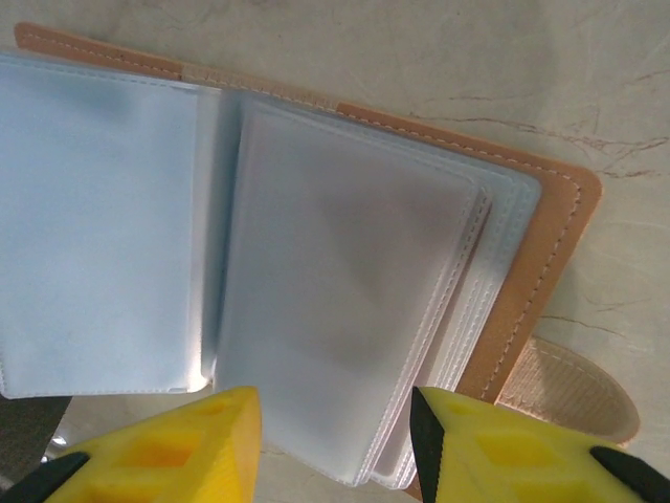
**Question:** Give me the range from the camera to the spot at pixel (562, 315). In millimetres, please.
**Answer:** That's 95 mm.

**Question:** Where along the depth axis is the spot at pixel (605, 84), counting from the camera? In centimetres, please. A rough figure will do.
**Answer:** The spot at pixel (605, 84) sits about 8 cm away.

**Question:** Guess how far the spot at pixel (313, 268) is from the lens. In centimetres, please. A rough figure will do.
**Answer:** It's about 10 cm away.

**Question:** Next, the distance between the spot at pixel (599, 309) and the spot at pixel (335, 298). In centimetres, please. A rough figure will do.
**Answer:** roughly 6 cm

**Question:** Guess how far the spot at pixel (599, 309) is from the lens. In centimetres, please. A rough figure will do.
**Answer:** I'd estimate 9 cm.

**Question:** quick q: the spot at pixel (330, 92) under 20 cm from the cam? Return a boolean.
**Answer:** True

